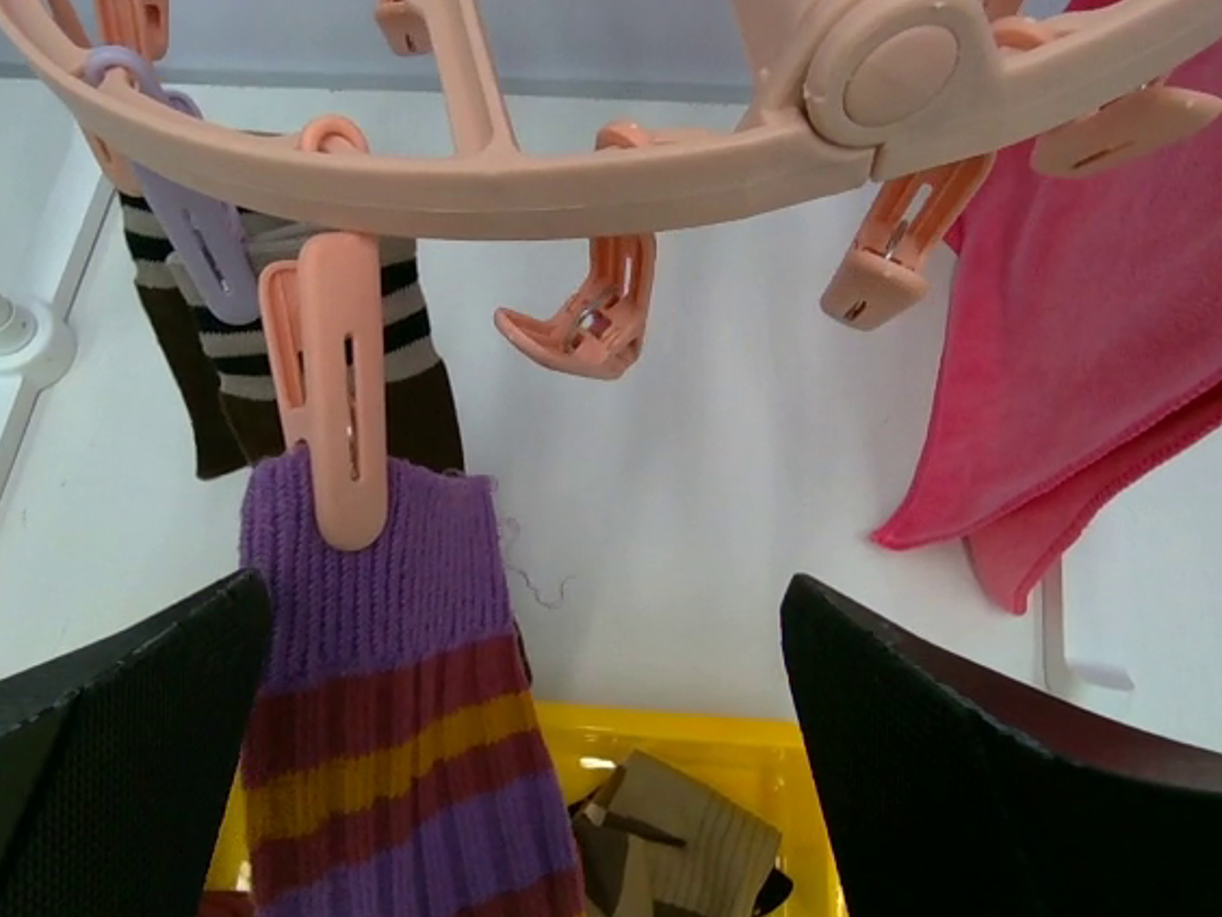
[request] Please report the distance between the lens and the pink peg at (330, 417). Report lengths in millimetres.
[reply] About 139 millimetres.
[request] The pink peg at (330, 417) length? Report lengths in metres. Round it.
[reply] It comes to about 0.05 metres.
